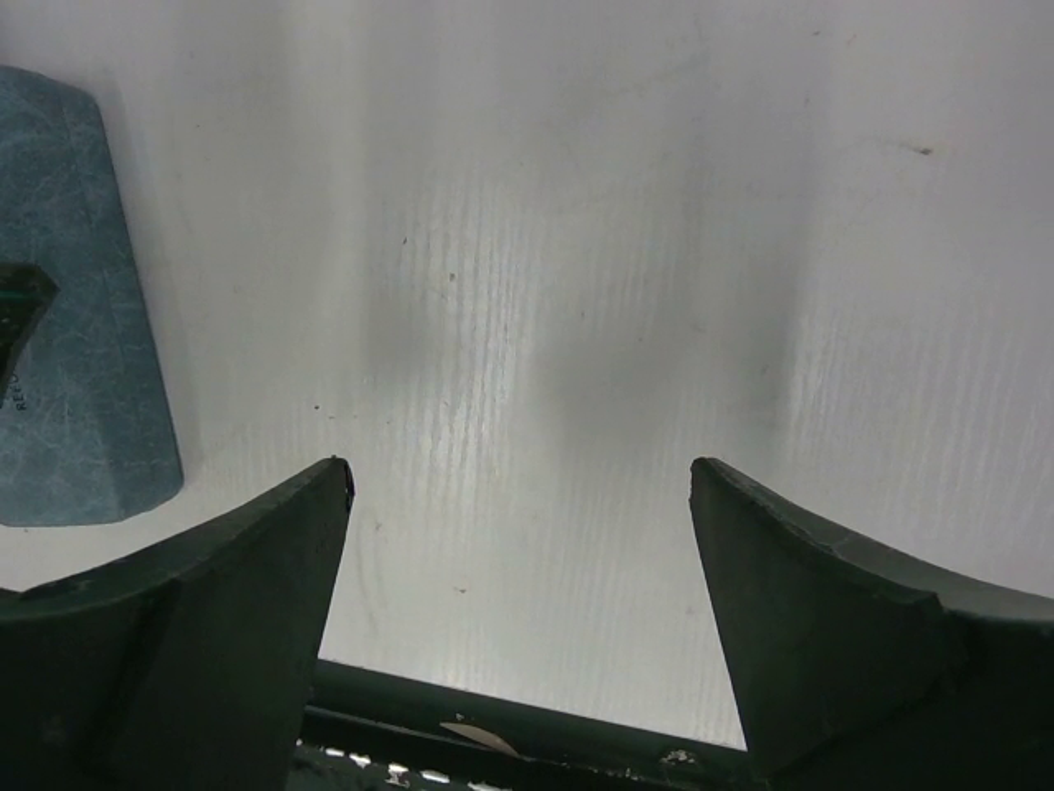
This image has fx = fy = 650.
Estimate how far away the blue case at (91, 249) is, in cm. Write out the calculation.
True size ≈ 15.5 cm
Edge pixels: (91, 98), (91, 523)
Size in the image = 523 - 98 = 425 px
Depth = focal length · true size / size in the image = 650 · 15.5 / 425 = 23.7 cm
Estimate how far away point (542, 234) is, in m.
0.208
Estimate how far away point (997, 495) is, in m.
0.193
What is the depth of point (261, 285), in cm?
23.5
